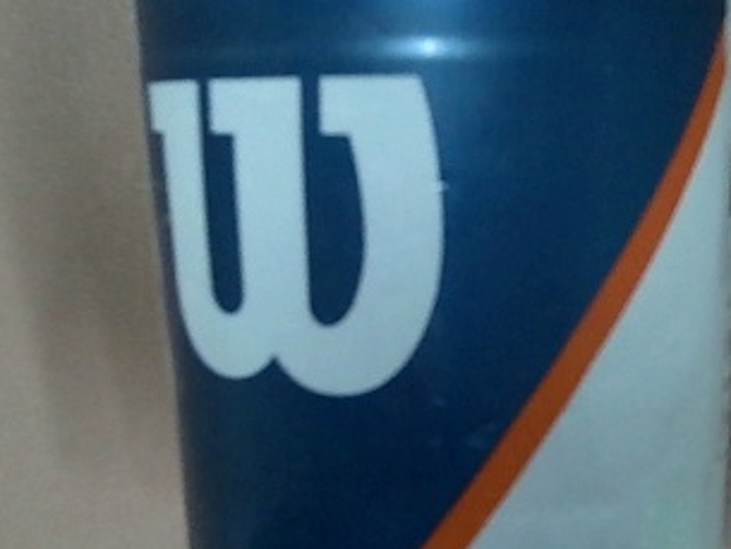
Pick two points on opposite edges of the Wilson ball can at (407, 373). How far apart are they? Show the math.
Physical size ≈ 6.2 cm
Edges: (176, 373), (729, 373)
Apparent size = 729 - 176 = 553 px
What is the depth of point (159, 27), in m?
0.092
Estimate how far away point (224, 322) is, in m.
0.094
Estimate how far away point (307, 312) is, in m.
0.089
